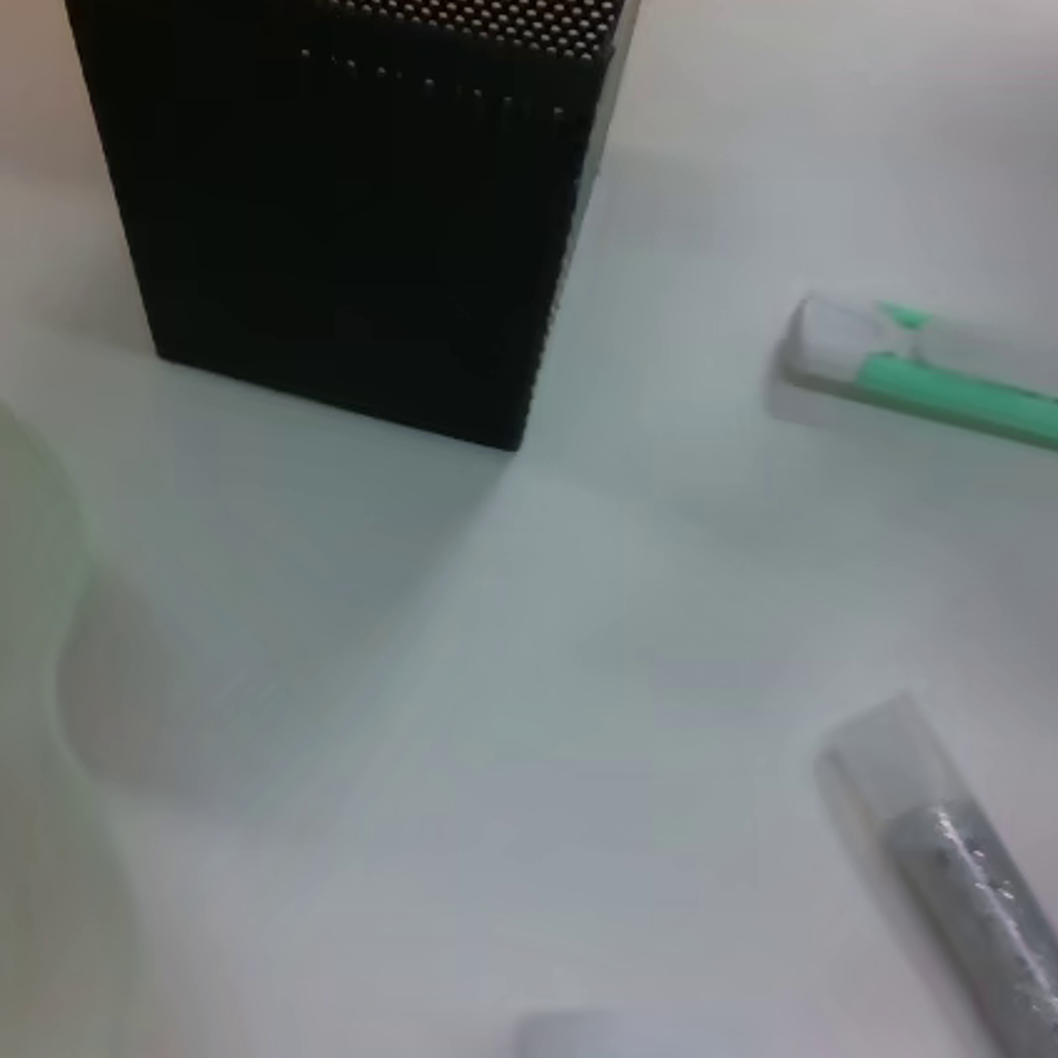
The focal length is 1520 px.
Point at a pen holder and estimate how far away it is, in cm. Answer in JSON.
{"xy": [353, 61], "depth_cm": 19.3}
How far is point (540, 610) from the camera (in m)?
0.261
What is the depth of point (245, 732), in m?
0.254
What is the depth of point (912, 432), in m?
0.272
